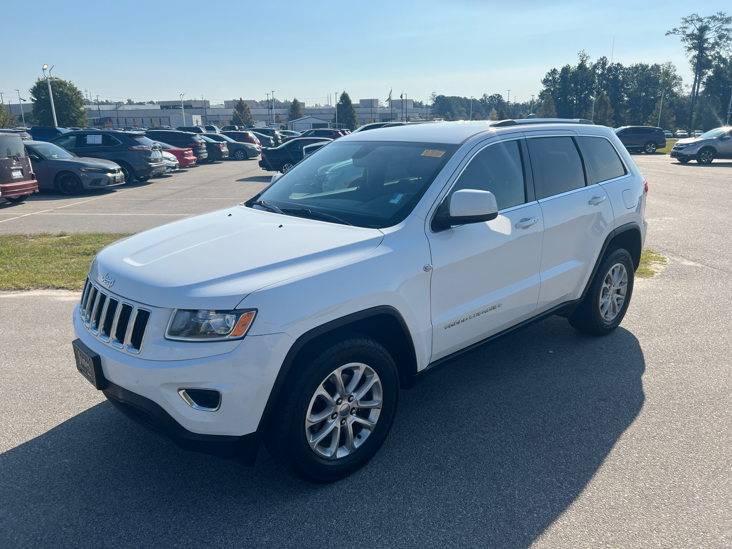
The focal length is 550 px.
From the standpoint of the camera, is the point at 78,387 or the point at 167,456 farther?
the point at 78,387

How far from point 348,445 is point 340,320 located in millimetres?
760

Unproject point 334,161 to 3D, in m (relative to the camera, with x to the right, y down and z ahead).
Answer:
(-0.25, -0.87, 4.22)

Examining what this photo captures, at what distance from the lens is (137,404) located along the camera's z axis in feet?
8.54

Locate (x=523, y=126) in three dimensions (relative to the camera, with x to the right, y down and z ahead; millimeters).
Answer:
(1185, -1119, 4109)

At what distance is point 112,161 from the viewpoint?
17.6 m

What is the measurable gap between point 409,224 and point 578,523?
178 centimetres

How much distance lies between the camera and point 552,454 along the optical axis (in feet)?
10.6

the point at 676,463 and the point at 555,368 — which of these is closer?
the point at 676,463

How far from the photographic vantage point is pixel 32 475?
303cm

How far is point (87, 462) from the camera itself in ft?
10.3

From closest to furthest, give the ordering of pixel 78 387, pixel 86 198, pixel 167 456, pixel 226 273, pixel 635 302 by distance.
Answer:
pixel 226 273 → pixel 167 456 → pixel 78 387 → pixel 635 302 → pixel 86 198

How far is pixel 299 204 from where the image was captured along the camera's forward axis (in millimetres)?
3826

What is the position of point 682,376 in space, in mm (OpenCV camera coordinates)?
(2436, 783, 4191)

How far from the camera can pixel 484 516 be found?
270 cm

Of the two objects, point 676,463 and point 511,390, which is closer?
point 676,463

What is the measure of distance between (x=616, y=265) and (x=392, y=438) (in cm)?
272

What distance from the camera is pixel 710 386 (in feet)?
13.2

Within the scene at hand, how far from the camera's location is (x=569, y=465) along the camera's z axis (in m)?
3.11

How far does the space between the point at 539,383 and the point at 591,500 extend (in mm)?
1368

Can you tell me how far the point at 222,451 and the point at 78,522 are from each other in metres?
0.82

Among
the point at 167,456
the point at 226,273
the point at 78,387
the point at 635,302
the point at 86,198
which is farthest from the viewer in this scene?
the point at 86,198

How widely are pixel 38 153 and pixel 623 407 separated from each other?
16.5m
